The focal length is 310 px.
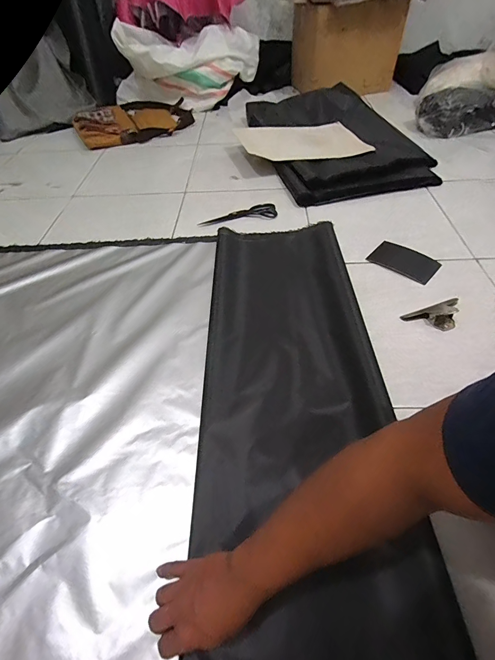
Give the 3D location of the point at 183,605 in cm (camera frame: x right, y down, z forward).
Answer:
(-7.2, 31.1, 35.4)

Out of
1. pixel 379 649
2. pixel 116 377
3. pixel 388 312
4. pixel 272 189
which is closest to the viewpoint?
pixel 379 649

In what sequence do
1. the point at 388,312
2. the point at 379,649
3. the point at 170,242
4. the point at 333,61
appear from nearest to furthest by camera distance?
the point at 379,649, the point at 388,312, the point at 170,242, the point at 333,61

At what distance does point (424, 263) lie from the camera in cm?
80.0

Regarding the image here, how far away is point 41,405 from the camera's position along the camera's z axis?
1.953 ft

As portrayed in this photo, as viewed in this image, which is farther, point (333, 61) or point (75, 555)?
point (333, 61)

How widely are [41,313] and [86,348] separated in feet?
0.555

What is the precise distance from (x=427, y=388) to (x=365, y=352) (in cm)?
12.7

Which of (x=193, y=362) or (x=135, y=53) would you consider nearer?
(x=193, y=362)

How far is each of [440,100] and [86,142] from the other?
1432 mm

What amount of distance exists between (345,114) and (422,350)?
1189 millimetres

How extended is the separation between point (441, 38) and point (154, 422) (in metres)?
2.616

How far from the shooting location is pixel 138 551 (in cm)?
44.6

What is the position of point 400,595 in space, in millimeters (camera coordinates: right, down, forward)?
(189, 328, 387)

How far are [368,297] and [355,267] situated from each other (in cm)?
10.5

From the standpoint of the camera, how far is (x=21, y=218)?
3.383 ft

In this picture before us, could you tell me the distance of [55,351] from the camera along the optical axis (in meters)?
0.671

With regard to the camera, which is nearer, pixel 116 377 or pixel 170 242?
pixel 116 377

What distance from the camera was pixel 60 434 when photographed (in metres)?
0.562

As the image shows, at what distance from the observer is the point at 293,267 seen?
2.495 feet

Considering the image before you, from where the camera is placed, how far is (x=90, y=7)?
139.0 cm

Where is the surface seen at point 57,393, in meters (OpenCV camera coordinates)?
(-0.368, 0.123, 0.608)

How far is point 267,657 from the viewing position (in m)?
0.373
